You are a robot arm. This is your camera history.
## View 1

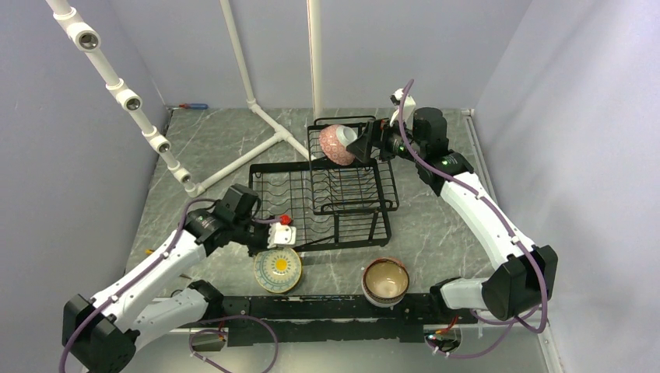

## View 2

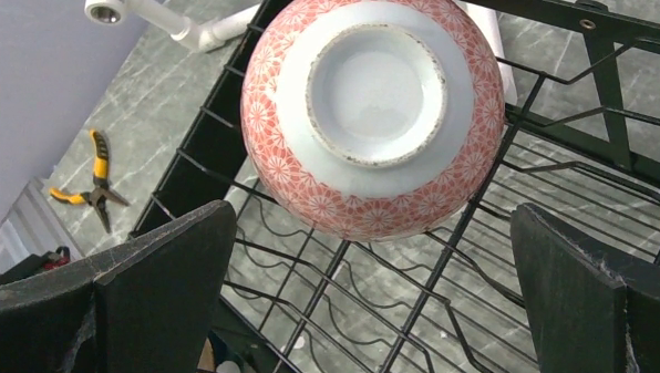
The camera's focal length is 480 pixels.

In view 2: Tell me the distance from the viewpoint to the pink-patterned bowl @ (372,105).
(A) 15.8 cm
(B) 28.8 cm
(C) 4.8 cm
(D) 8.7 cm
A
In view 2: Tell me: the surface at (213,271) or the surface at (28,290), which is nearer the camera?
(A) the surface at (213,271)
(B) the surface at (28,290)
B
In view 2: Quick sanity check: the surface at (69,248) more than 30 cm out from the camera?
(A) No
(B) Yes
B
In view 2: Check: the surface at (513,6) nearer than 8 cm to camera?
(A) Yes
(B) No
B
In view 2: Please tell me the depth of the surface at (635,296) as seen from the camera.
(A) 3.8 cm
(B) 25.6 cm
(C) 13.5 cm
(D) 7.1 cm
D
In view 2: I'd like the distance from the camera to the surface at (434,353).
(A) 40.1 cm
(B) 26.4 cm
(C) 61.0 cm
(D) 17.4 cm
A
